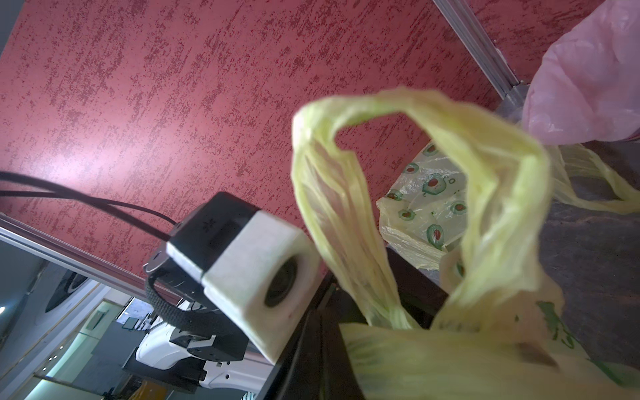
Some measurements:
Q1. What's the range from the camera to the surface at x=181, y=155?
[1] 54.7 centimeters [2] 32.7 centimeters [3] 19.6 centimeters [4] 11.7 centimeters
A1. 1

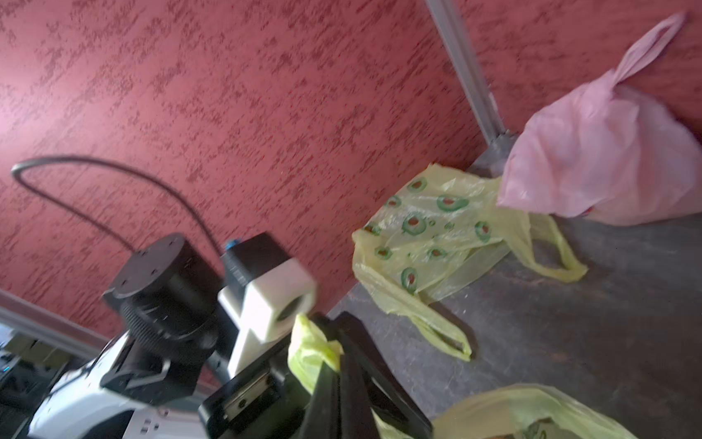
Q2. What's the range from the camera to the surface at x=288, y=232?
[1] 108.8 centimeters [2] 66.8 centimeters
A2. 2

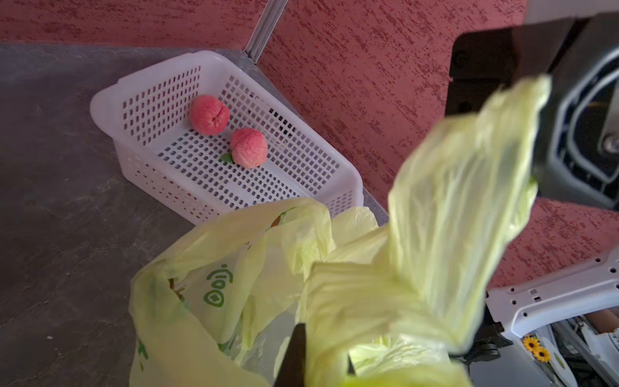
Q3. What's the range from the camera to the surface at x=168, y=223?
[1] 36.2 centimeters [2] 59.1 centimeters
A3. 1

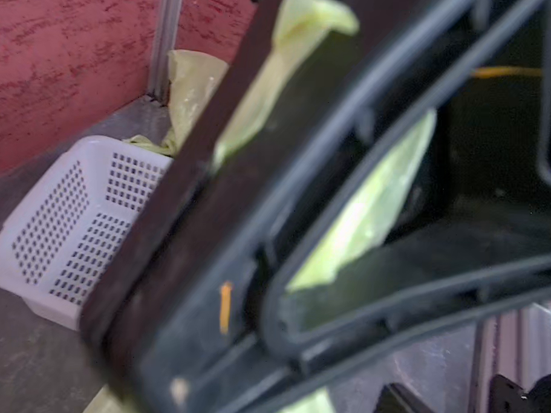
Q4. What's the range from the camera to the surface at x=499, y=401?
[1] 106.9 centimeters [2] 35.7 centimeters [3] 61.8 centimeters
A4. 3

